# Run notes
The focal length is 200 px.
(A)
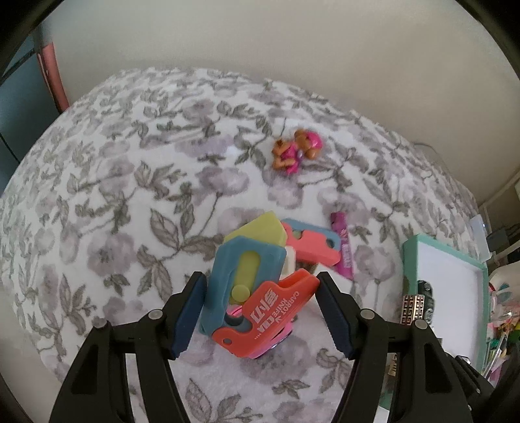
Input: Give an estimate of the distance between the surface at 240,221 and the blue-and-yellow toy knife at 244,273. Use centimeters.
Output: Around 11.6 cm, point to point.
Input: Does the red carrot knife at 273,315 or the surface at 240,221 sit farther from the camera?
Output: The surface at 240,221 is the more distant one.
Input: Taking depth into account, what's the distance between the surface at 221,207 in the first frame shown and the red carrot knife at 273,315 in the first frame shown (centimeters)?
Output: Approximately 15.0 cm.
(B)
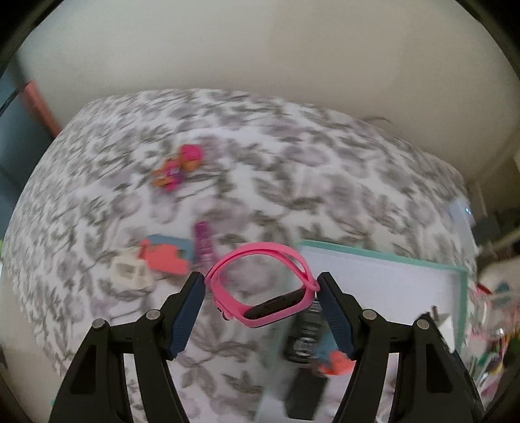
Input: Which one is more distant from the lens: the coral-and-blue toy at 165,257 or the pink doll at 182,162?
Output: The pink doll, by depth.
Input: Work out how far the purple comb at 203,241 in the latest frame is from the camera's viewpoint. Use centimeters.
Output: 22.9 cm.
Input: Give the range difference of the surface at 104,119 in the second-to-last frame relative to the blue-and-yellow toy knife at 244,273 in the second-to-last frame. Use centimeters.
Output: I'd say 18.1 cm.
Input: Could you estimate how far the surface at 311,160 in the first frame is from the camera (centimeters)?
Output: It's roughly 27.4 cm from the lens.
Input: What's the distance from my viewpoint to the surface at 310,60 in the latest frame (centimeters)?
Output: I'd say 28.9 cm.
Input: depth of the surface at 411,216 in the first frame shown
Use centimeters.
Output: It's roughly 25.6 cm from the lens.
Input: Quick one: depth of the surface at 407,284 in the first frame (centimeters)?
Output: About 19.4 cm.
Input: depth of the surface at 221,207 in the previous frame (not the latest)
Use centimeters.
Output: Close to 22.6 cm.
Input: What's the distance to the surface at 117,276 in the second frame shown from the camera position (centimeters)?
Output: Roughly 21.7 cm.
